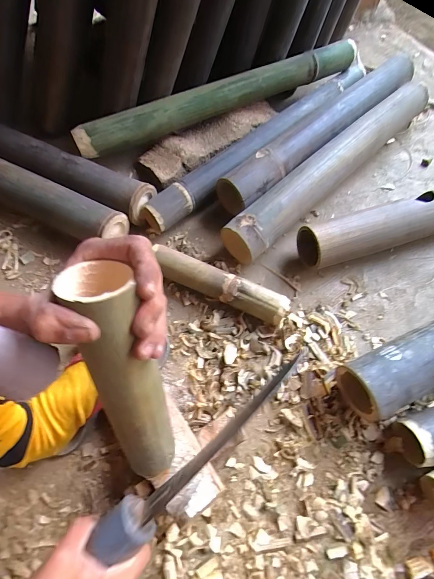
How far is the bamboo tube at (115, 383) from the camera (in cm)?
25.8
